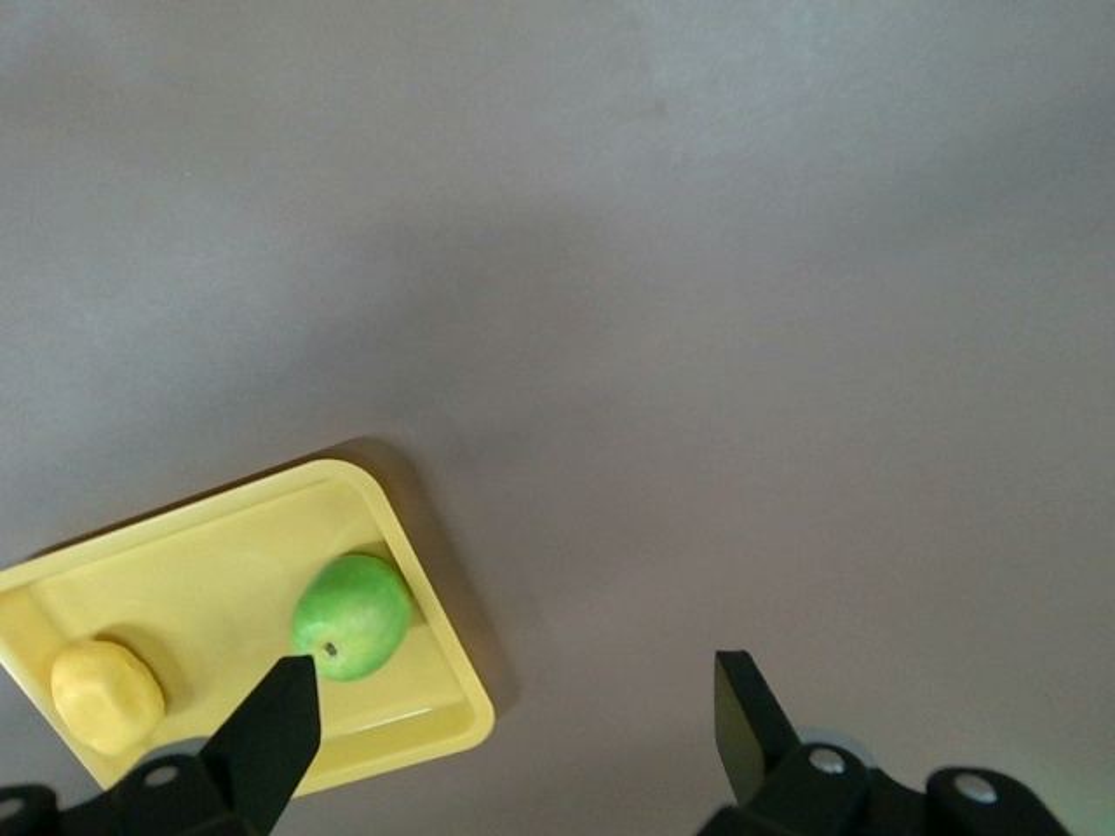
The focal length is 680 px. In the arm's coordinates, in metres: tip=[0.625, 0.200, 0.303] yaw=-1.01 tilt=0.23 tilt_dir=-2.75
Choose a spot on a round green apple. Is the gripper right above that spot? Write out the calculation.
Round green apple: pixel (351, 622)
Spot straight below the gripper: (558, 356)
Offset right in the image ≈ -0.135 m
Offset up in the image ≈ -0.163 m
Image right, in the arm's axes = (cos(yaw), sin(yaw)) = (cos(-1.01), sin(-1.01)) = (0.532, -0.847)
Image up, in the arm's axes = (-sin(yaw), cos(yaw)) = (0.847, 0.532)
Move = offset right × image right + offset up × image up = -0.135 × (0.532, -0.847) + (-0.163) × (0.847, 0.532) = (-0.210, 0.028) m
Goal = tip + move = (0.625, 0.200) + (-0.210, 0.028) = (0.415, 0.228) m
Length of the move = √((-0.210)² + 0.028²) = 0.212 m
Lined up (within 0.02 m)? 0.212 ≥ 0.02, so no
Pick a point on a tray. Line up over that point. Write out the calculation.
Tray: pixel (195, 584)
Spot straight below the gripper: (558, 356)
Offset right in the image ≈ -0.277 m
Offset up in the image ≈ -0.177 m
Image right, in the arm's axes = (cos(yaw), sin(yaw)) = (cos(-1.01), sin(-1.01)) = (0.532, -0.847)
Image up, in the arm's axes = (-sin(yaw), cos(yaw)) = (0.847, 0.532)
Move = offset right × image right + offset up × image up = -0.277 × (0.532, -0.847) + (-0.177) × (0.847, 0.532) = (-0.297, 0.140) m
Goal = tip + move = (0.625, 0.200) + (-0.297, 0.140) = (0.328, 0.340) m
Length of the move = √((-0.297)² + 0.140²) = 0.328 m
Lined up to begin with (within 0.02 m)? 0.328 ≥ 0.02, so no
